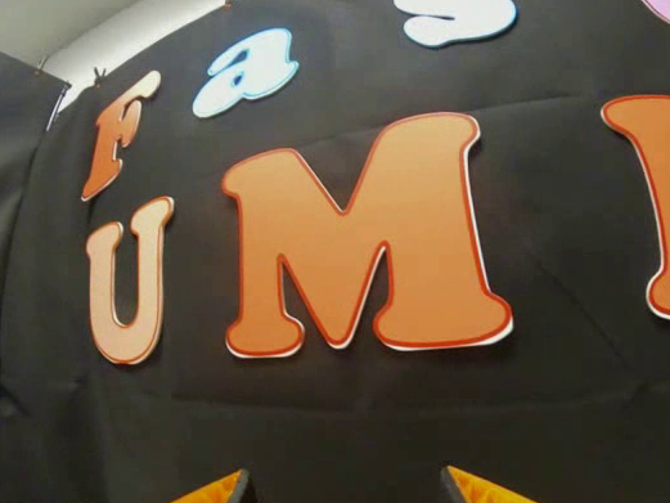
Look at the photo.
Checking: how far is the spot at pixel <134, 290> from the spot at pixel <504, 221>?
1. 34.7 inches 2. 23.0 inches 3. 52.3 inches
2
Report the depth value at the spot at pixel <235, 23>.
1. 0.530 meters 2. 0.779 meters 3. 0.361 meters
2
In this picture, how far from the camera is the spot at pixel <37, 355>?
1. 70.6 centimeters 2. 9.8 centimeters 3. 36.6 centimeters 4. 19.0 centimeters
1
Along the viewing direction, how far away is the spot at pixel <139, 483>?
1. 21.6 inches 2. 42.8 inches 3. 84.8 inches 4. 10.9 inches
1
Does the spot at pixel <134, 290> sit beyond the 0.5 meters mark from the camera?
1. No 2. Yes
2
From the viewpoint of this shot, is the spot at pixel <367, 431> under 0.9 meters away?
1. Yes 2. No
1
